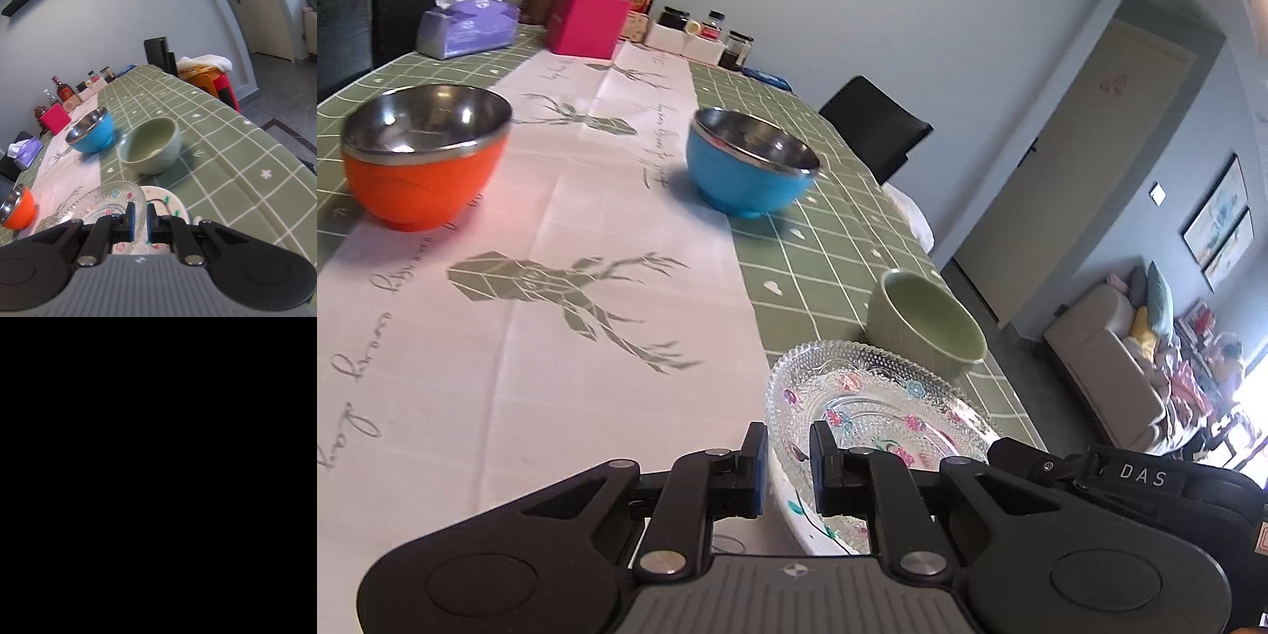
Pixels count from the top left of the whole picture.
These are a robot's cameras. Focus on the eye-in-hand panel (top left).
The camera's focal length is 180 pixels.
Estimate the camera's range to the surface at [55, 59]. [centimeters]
92.3 cm
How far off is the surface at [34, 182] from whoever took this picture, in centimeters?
52.3 cm
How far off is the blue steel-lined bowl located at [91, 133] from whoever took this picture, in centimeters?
37.5 cm
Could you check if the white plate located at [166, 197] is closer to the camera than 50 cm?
yes
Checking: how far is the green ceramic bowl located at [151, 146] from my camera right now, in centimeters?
31.5 cm
